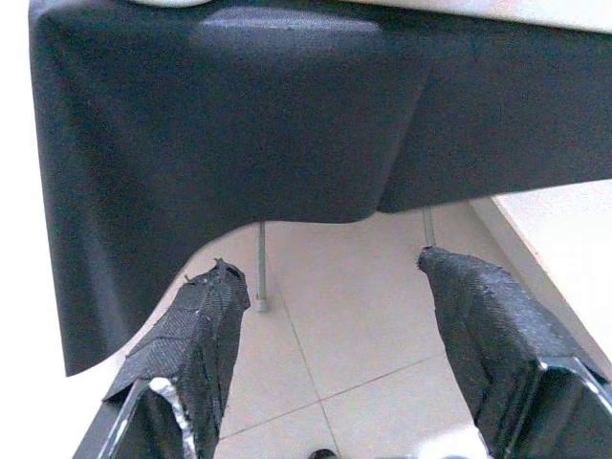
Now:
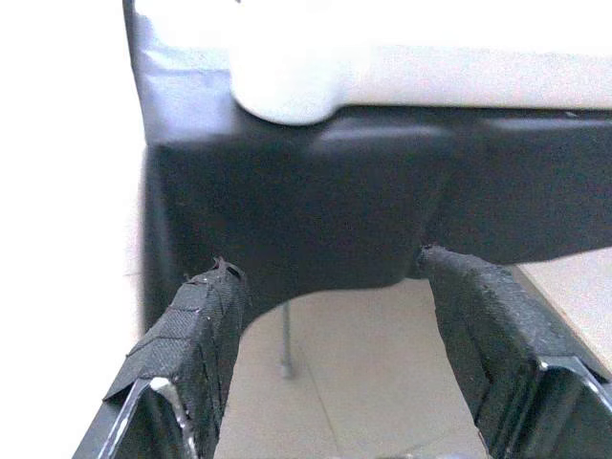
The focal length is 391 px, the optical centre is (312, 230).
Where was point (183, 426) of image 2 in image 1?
on the gripper
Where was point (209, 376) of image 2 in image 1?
on the gripper
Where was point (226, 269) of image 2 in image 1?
on the gripper
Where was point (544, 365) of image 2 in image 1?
on the gripper
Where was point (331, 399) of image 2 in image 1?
[305, 333]
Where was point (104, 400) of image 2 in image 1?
on the gripper
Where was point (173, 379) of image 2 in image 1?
on the gripper
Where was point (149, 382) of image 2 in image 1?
on the gripper
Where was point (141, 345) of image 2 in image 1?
on the gripper
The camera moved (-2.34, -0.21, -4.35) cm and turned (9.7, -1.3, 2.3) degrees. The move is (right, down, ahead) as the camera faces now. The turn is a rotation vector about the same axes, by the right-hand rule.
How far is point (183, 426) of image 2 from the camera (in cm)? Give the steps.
Match in image 1: it moves with the camera, so can't triangulate
Depth ≈ 6.5 cm
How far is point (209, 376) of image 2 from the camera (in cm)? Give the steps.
Match in image 1: it moves with the camera, so can't triangulate
Depth ≈ 7.3 cm
